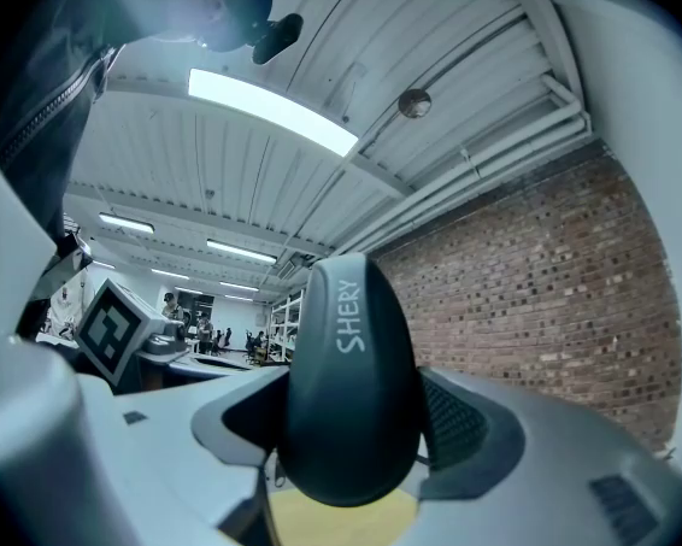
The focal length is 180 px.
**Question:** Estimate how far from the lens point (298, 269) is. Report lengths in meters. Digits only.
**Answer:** 3.756

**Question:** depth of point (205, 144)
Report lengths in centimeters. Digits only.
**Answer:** 139.6

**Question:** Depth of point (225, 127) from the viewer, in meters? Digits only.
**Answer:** 1.265

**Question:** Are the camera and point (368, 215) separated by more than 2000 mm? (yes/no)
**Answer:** Yes.

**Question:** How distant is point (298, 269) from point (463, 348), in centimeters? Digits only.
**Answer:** 321.7

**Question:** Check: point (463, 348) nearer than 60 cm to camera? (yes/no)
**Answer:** No.

